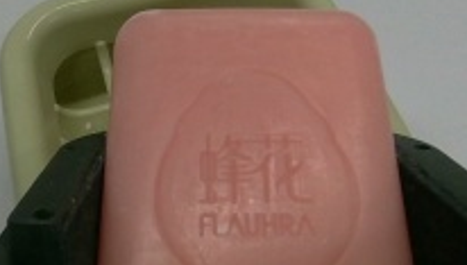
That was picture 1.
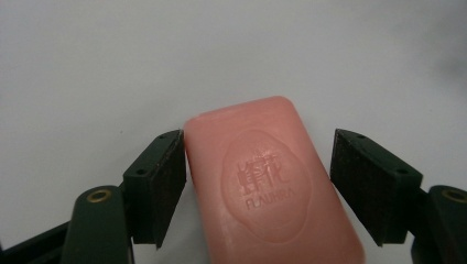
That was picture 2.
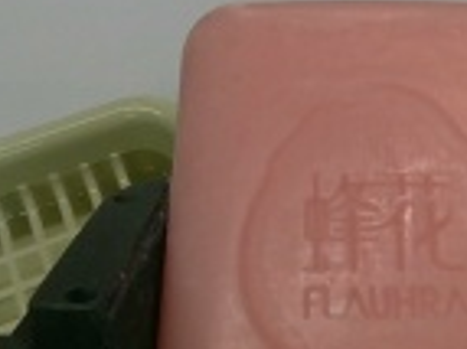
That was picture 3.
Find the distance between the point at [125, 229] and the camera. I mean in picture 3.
Depth: 8.6 cm.

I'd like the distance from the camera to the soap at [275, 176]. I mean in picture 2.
Estimated at 9.3 cm.

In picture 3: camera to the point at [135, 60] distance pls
Estimated at 25.4 cm.

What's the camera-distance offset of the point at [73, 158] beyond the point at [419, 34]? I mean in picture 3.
It's 11.4 cm farther away.

